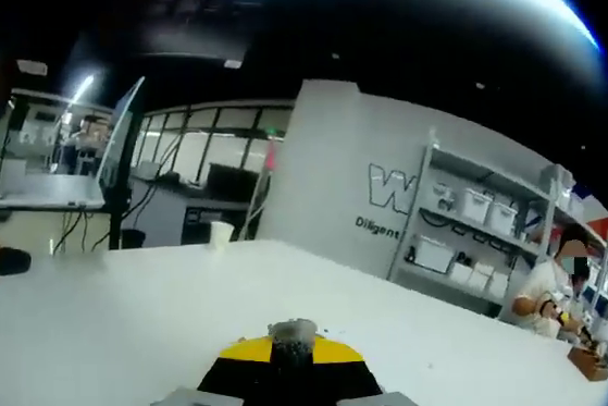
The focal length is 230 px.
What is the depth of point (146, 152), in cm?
460.8
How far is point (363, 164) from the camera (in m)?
2.480
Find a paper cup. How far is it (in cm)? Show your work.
Pixel: (222, 230)
Edges: (220, 250), (222, 222)
Apparent size = √((222 − 220)² + (250 − 222)²) = 28 px
Real size ≈ 8.7 cm
Depth = focal length × real size ÷ apparent size = 230 × 8.7 ÷ 28 = 71.5 cm
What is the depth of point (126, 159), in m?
0.471
